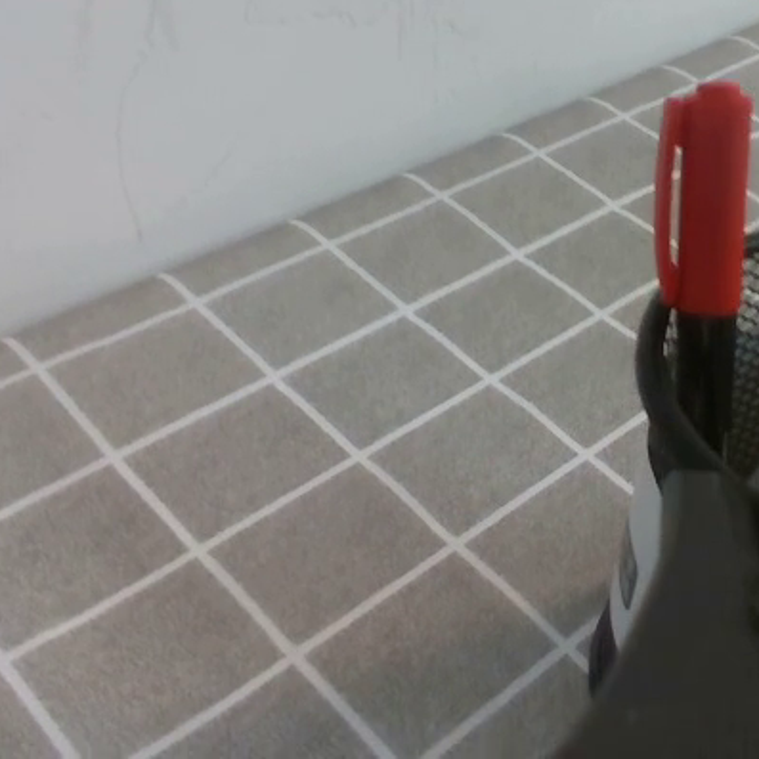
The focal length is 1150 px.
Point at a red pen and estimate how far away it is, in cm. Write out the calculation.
Position in the image: (706, 127)
Endpoints: (659, 264), (743, 268)
Size in the image = sqrt((743 - 659)**2 + (268 - 264)**2) = 84 px
Physical size ~ 1.5 cm
Distance = focal length * physical size / size in the image = 1150 * 1.5 / 84 = 20.5 cm
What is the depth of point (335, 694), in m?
0.260
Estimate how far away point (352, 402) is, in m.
0.331
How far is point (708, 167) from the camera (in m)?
0.205
